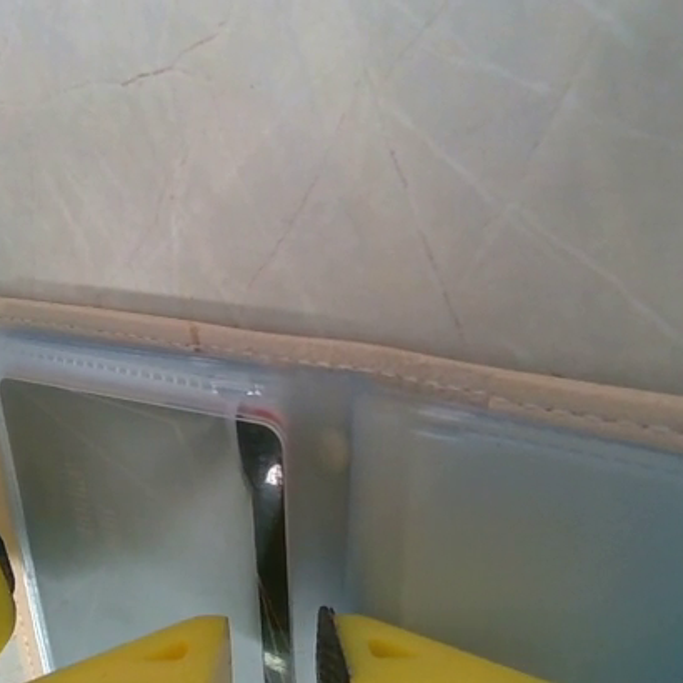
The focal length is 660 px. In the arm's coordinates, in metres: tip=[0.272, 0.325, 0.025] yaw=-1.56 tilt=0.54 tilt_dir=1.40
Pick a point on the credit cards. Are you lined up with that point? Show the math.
Credit cards: pixel (269, 500)
Going straight down, the gripper lands at: (316, 601)
Error right in the picture: about -0.008 m
Error up in the picture: about 0.016 m
Picture right, in the arm's axes = (cos(yaw), sin(yaw)) = (cos(-1.56), sin(-1.56)) = (0.011, -1.000)
Picture up, in the arm's axes = (-sin(yaw), cos(yaw)) = (1.000, 0.011)
Move = error right * picture right + error up * picture up = -0.008 * (0.011, -1.000) + 0.016 * (1.000, 0.011) = (0.016, 0.008) m
Target = tip + move = (0.272, 0.325) + (0.016, 0.008) = (0.288, 0.333) m
Length of the move = sqrt(0.016^2 + 0.008^2) = 0.018 m
Lined up (within 0.02 m)? 0.018 < 0.02, so yes
